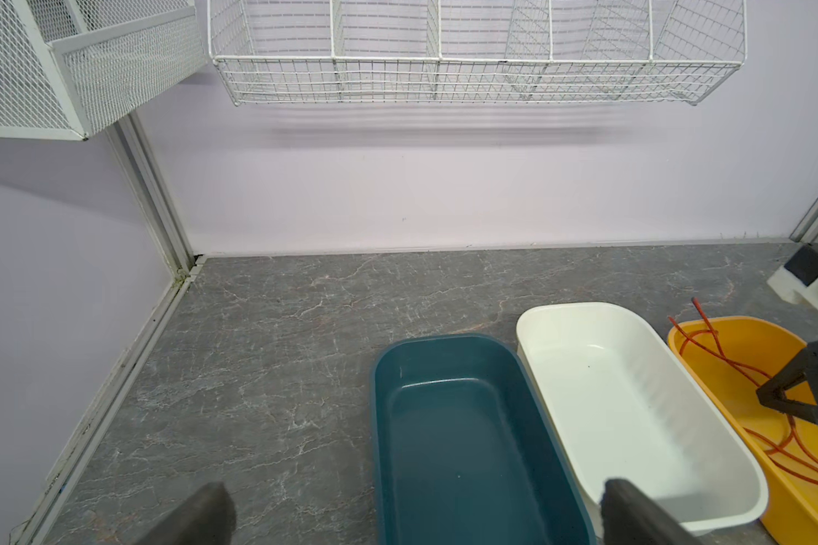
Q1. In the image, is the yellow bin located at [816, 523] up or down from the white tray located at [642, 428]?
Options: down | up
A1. down

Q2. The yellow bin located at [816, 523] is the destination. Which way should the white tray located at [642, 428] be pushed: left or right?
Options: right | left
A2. right

